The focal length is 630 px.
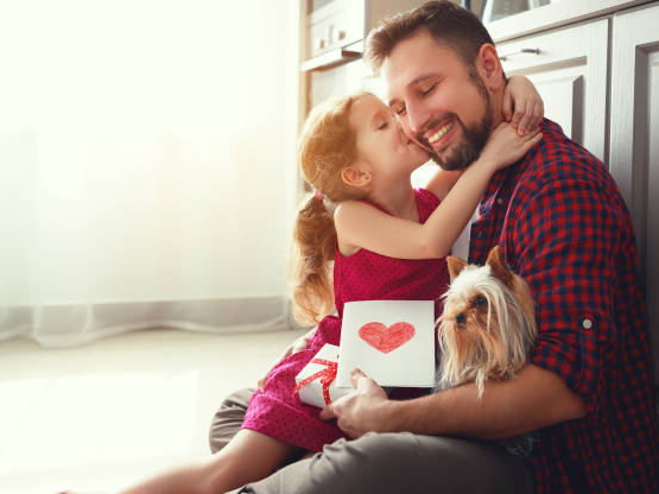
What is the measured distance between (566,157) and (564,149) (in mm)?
30

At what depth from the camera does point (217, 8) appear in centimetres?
287

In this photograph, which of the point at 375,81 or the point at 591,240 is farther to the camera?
the point at 375,81

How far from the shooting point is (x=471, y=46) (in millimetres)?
1288

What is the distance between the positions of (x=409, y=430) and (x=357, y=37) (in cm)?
160

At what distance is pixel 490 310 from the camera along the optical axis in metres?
0.89

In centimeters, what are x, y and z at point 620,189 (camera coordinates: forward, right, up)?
(127, 58, 11)

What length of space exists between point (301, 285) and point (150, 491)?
63 centimetres

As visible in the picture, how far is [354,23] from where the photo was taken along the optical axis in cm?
226

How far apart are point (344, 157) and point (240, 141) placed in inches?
65.6

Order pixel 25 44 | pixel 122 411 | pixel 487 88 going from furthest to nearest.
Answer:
1. pixel 25 44
2. pixel 122 411
3. pixel 487 88

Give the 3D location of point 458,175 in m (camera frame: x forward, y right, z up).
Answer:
(1.51, 0.31, 0.17)

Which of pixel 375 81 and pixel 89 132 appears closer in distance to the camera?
pixel 375 81

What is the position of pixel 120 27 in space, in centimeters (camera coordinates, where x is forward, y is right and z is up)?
(274, -91, 96)

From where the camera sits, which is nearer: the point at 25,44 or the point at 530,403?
the point at 530,403

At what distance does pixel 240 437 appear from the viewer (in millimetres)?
1209

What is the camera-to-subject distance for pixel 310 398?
47.3 inches

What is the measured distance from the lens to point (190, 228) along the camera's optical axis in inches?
116

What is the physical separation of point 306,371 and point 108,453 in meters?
0.86

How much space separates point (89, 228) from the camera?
109 inches

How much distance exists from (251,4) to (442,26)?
73.3 inches

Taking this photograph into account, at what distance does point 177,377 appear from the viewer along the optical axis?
7.75ft

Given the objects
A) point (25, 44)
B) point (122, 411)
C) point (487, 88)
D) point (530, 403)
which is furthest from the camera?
point (25, 44)
